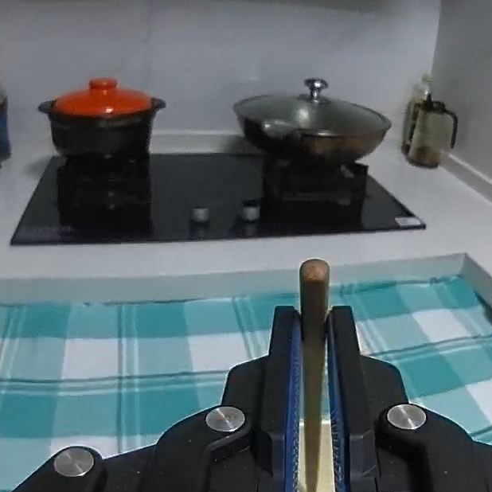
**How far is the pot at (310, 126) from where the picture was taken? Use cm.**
87.9

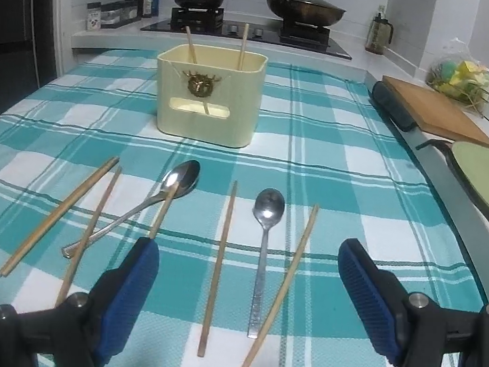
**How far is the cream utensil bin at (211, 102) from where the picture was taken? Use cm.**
41.1

